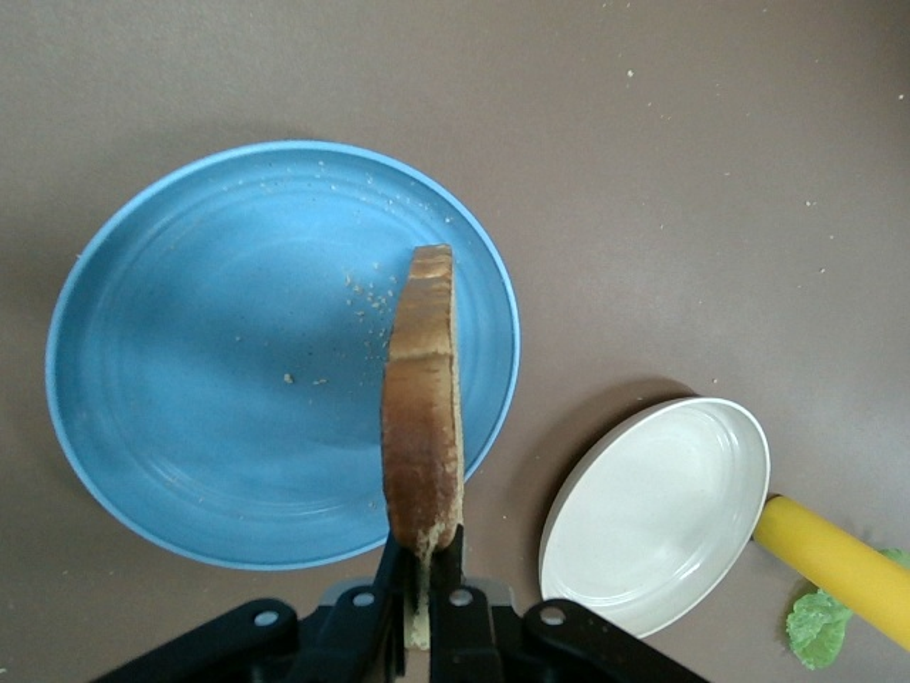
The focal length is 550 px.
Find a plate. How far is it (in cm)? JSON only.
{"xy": [225, 312], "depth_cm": 24.0}
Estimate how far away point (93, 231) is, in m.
0.217
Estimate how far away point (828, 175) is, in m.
0.370
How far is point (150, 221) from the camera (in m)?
0.211
